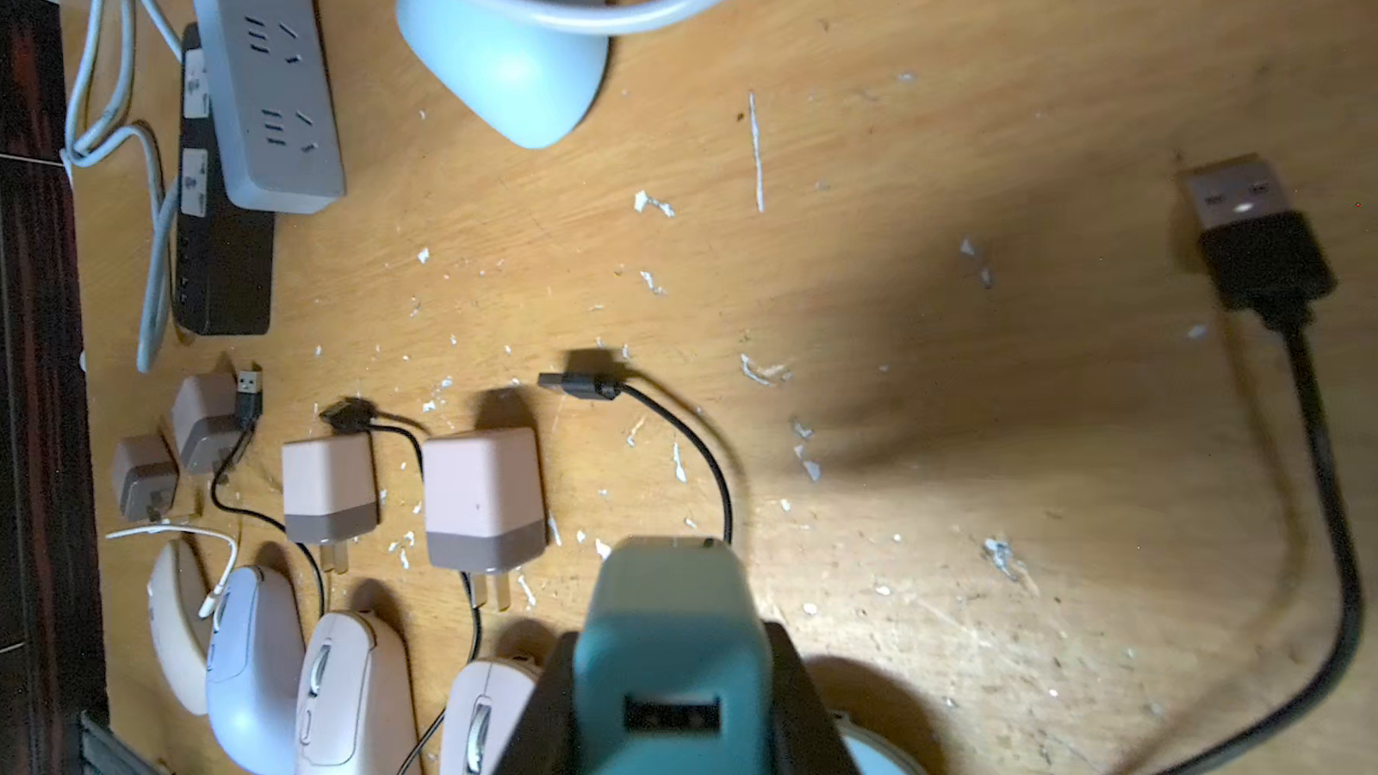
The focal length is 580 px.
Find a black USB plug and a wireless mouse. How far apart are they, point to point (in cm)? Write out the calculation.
Black USB plug: at (1258, 245), depth ≈ 10.2 cm
Wireless mouse: at (357, 734), depth ≈ 24.6 cm
Gap in the image plane ≈ 29.1 cm
Depth gap = 24.6 - 10.2 = 14.4 cm
Total distance = √(gap in the image plane² + depth gap²) = √(29.1² + 14.4²) = 32.5 cm
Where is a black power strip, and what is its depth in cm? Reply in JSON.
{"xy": [225, 235], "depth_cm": 31.5}
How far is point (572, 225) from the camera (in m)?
0.205
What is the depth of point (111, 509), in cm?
52.6
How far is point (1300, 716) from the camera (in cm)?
10.7
